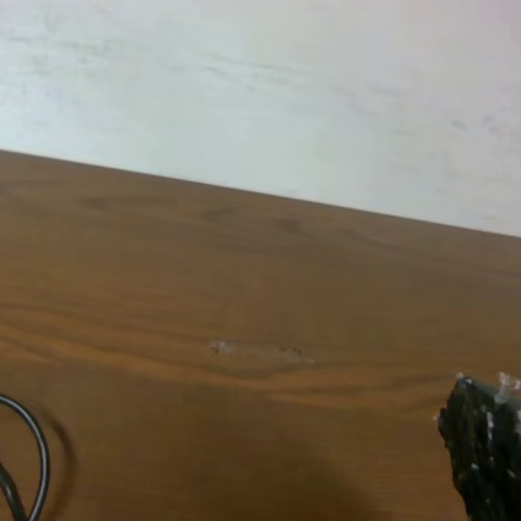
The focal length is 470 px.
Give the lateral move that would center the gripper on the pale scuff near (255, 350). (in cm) 4.1 cm to the right
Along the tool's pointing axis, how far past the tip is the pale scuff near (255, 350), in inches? 8.8 in
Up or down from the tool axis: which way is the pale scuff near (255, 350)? down
